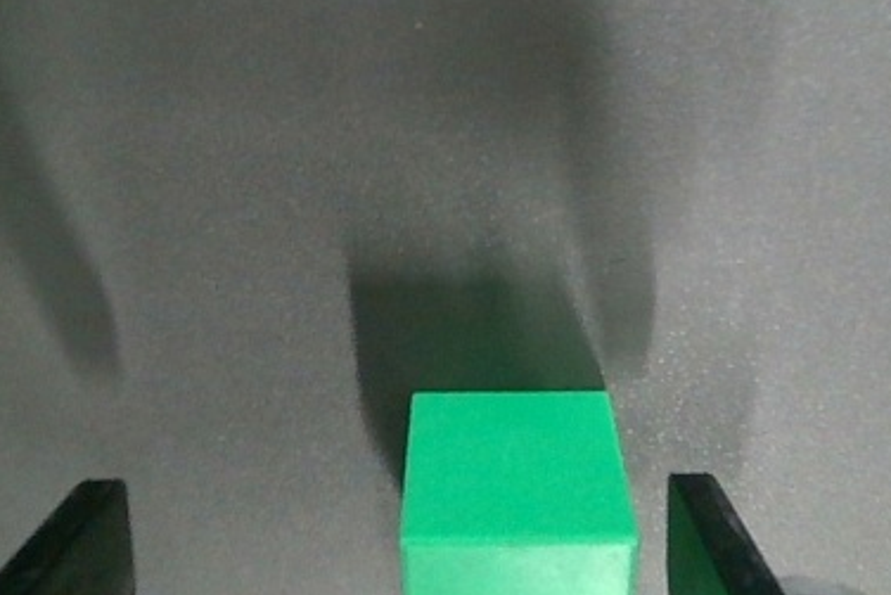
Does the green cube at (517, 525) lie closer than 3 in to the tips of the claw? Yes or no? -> yes
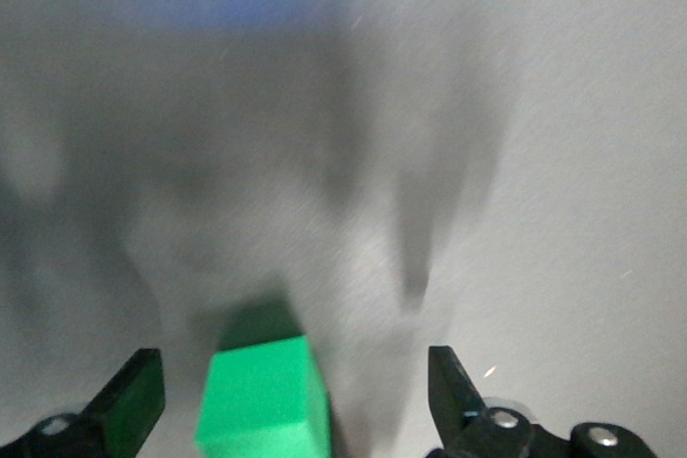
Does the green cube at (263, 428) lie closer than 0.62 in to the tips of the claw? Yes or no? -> no
